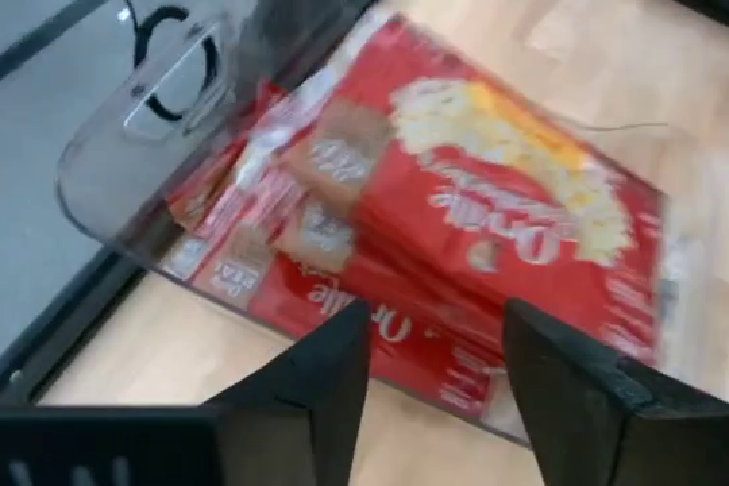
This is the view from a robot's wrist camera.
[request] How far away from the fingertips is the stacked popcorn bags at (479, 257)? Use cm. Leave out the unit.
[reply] 5.6
